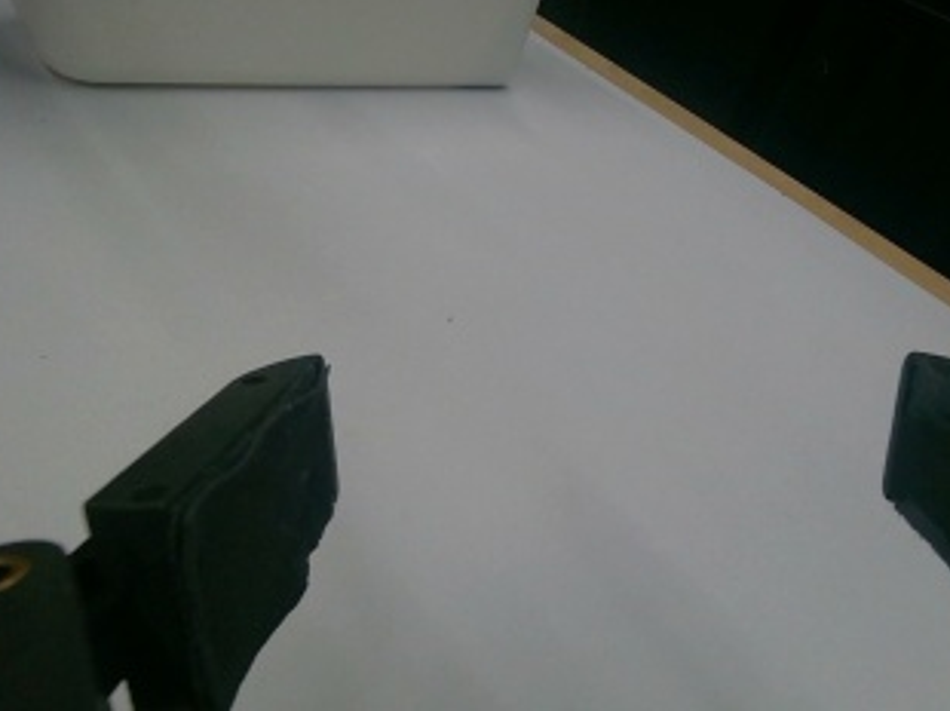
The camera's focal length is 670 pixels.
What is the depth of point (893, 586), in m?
0.220
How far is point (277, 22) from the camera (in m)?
0.329
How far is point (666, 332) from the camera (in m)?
0.293
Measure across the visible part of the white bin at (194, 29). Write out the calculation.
Actual size ≈ 25.5 cm
Edges: (32, 30), (525, 30)
Size in the image = 525 - 32 = 493 px
